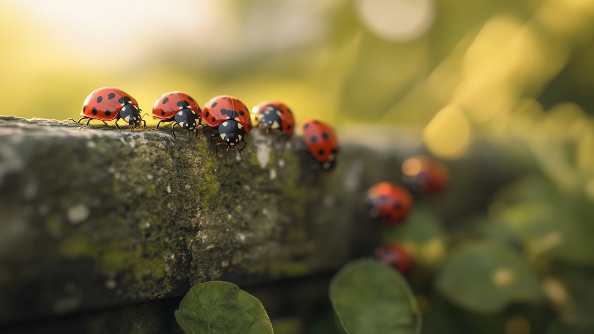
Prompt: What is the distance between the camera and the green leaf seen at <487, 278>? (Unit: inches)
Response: I'd say 2.9 inches.

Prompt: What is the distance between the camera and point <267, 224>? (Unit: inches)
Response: I'd say 2.6 inches.

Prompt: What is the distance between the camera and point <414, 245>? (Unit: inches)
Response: I'd say 3.3 inches.

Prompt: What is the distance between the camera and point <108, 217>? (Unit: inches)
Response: I'd say 2.0 inches.

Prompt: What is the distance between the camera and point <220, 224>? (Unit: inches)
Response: I'd say 2.4 inches.

